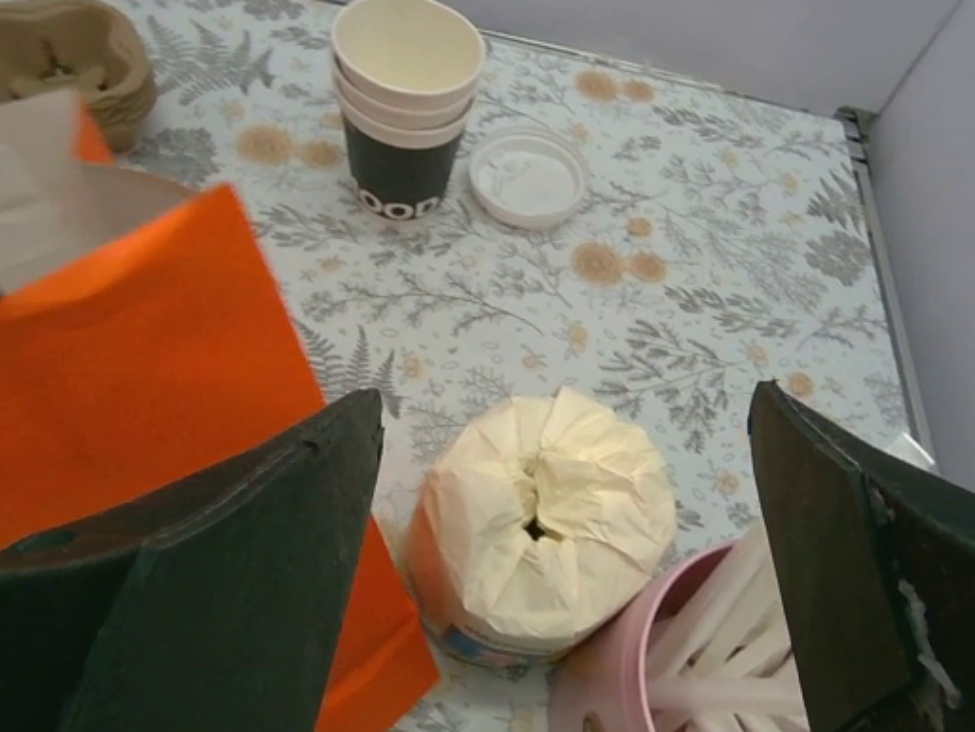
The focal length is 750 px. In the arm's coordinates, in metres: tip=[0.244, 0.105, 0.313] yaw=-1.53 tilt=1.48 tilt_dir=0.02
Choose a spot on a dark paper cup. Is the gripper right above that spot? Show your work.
Dark paper cup: at (401, 165)
Spot straight below the gripper: (463, 623)
Gap right in the picture ≈ -0.061 m
Gap up in the picture ≈ 0.276 m
Picture right, in the arm's axes = (cos(yaw), sin(yaw)) = (cos(-1.53), sin(-1.53)) = (0.041, -0.999)
Picture up, in the arm's axes = (-sin(yaw), cos(yaw)) = (0.999, 0.041)
Move = gap right * picture right + gap up * picture up = -0.061 * (0.041, -0.999) + 0.276 * (0.999, 0.041) = (0.273, 0.072) m
Target = tip + move = (0.244, 0.105) + (0.273, 0.072) = (0.517, 0.177) m
Length of the move = sqrt(0.273^2 + 0.072^2) = 0.282 m
Lined up (within 0.02 m)? 0.282 >= 0.02, so no
